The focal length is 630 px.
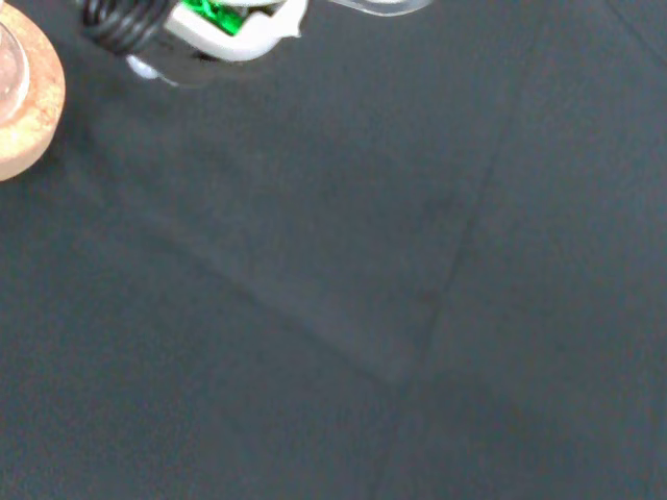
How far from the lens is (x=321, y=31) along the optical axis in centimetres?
39.5

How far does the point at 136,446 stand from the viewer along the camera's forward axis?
287 millimetres

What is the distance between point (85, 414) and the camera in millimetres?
280

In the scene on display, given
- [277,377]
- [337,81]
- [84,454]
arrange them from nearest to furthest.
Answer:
[84,454]
[277,377]
[337,81]

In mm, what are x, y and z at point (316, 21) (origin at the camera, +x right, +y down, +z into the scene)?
(-12, -142, 395)

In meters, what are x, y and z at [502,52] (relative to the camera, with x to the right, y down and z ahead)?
(0.125, -0.149, 0.481)

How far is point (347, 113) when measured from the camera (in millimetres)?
392

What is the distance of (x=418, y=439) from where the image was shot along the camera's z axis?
1.204 feet

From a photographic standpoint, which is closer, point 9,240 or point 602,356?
point 9,240

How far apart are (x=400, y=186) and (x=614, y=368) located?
0.217 meters

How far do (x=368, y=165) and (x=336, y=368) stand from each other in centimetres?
12.7

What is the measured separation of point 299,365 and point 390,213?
0.114 metres

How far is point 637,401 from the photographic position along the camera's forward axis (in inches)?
18.72

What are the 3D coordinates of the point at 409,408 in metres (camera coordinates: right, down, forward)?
(0.042, 0.091, 0.368)

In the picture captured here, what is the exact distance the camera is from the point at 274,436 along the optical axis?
322mm

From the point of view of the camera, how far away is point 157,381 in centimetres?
29.8

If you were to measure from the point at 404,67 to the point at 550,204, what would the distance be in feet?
0.495

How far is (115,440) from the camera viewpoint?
0.283 m

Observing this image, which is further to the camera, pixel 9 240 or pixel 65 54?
pixel 65 54

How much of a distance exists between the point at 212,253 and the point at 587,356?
0.938 feet

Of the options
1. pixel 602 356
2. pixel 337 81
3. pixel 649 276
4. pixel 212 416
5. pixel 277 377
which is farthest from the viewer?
pixel 649 276

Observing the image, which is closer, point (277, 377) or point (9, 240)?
point (9, 240)

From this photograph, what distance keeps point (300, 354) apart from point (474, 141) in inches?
8.09
